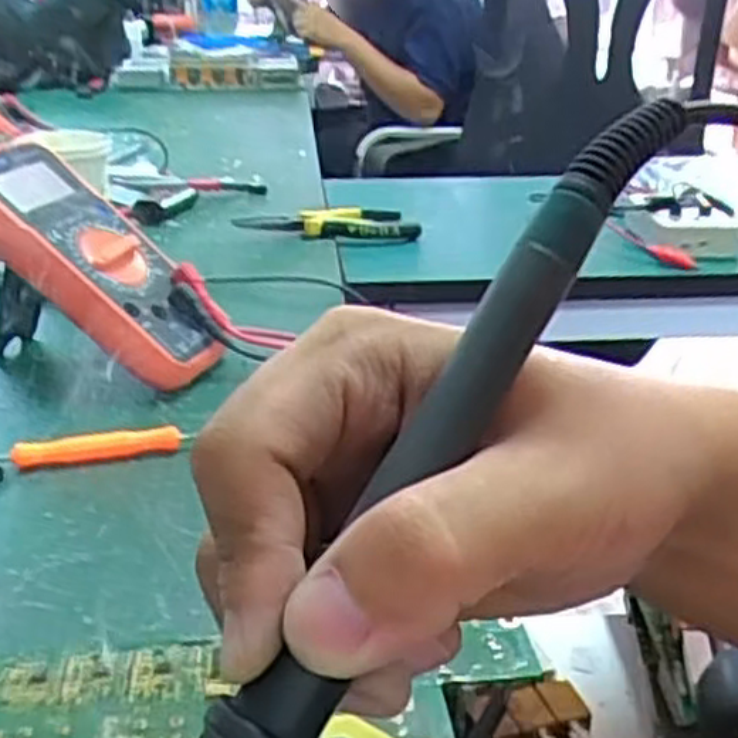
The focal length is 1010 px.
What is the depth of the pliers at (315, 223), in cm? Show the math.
Edge pixels: (233, 220), (421, 228)
Actual size across the line of sight ≈ 15.9 cm
Size in pixels = √((421 - 233)² + (228 - 220)²) = 188 px
Depth = focal length · actual size / size in pixels = 1010 · 15.9 / 188 = 85.4 cm
